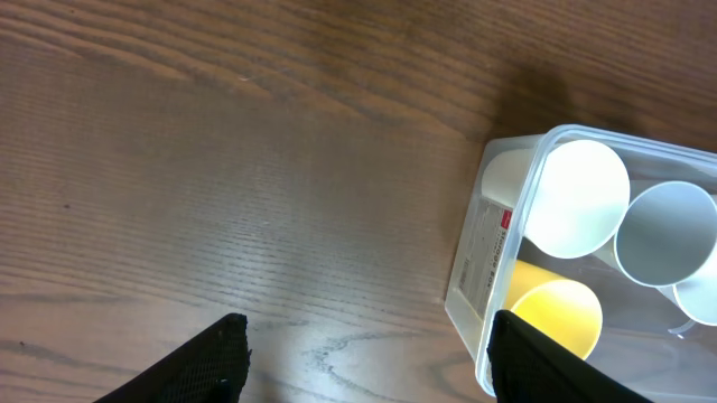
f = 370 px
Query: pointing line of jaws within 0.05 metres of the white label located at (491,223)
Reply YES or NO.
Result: NO
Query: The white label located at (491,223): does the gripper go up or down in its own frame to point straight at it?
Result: down
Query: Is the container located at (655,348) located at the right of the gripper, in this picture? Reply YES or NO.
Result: YES
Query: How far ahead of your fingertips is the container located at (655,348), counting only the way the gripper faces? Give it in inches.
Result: ~8.0 inches
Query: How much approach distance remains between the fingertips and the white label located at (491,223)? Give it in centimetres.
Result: ~15.7 centimetres
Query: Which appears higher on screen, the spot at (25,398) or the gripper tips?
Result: the gripper tips
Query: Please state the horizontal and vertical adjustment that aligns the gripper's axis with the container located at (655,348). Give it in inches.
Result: right 12.3 inches / down 9.2 inches
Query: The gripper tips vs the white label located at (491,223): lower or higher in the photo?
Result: lower
